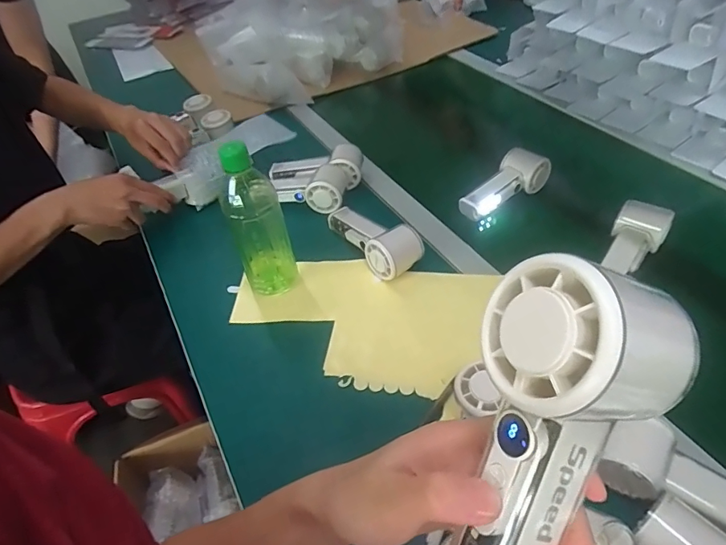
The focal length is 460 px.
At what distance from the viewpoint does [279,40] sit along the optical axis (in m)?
1.016

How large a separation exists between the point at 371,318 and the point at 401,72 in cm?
76.5

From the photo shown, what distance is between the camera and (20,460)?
0.744 feet

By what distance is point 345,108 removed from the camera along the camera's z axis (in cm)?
106.5

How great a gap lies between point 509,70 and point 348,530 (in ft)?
3.516

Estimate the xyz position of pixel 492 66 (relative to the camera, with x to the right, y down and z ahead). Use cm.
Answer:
(30.0, -47.6, 106.9)

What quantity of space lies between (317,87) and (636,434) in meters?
0.901

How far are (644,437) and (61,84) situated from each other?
960 millimetres

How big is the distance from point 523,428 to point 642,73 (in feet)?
2.866

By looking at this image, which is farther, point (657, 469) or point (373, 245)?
point (373, 245)

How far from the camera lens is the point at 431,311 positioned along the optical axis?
0.539m

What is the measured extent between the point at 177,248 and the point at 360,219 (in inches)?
10.87

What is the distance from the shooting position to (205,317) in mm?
592

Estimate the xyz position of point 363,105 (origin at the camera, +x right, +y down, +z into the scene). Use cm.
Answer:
(0.1, -39.1, 108.5)

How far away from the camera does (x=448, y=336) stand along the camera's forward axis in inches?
19.97

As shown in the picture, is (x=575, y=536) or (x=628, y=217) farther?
(x=628, y=217)

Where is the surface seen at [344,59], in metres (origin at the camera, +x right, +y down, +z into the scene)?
(-0.042, -0.478, 1.038)

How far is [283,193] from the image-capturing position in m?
0.720

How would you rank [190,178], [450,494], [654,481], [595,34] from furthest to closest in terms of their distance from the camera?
[595,34] → [190,178] → [654,481] → [450,494]

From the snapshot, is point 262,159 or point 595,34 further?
point 595,34

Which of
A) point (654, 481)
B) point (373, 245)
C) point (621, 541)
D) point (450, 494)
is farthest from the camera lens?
point (373, 245)

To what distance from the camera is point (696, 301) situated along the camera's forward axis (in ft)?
3.592

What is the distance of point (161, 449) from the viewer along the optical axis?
0.809 m
